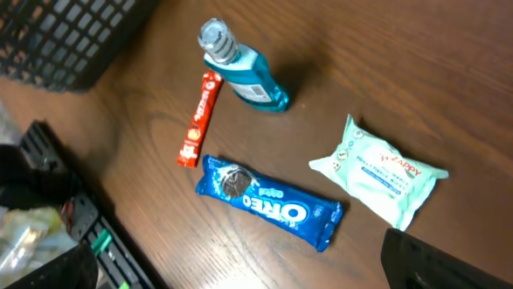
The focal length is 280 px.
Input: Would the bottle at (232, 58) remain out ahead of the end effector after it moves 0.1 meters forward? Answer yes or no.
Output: yes
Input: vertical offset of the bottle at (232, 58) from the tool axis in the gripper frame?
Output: up by 0.043 meters
